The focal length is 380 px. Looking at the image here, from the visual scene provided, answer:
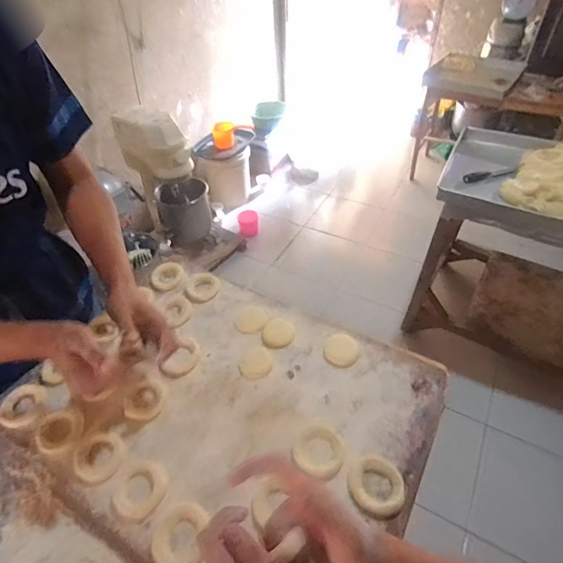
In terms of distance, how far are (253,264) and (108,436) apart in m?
1.65

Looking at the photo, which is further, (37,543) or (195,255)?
(195,255)

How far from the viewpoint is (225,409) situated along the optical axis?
0.57m

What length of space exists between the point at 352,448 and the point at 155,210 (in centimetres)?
172.5

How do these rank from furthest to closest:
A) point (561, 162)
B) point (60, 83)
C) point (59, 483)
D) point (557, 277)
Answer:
point (557, 277) > point (561, 162) > point (60, 83) > point (59, 483)

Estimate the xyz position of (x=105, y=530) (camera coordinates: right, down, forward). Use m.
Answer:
(-0.218, 0.309, 0.473)

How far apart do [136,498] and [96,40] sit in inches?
75.30

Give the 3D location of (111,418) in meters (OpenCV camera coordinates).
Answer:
(-0.251, 0.202, 0.562)

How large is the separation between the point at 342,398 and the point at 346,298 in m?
1.51

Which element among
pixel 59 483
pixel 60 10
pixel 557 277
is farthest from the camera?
pixel 557 277

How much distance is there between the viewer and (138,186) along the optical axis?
76.26 inches

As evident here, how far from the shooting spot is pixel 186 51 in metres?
2.11

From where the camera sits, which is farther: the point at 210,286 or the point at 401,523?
the point at 210,286

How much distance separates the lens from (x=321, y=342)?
2.098 ft

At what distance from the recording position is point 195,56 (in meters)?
2.17

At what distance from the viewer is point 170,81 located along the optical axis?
6.807ft

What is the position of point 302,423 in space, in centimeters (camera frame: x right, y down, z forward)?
(3.0, 20.4, 54.6)

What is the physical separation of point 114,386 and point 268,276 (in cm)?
157.7

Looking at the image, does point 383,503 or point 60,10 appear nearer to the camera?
point 383,503

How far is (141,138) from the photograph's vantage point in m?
1.60

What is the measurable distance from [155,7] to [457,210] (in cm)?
172.2

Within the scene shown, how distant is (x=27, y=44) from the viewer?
0.56m

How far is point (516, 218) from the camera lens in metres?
1.19
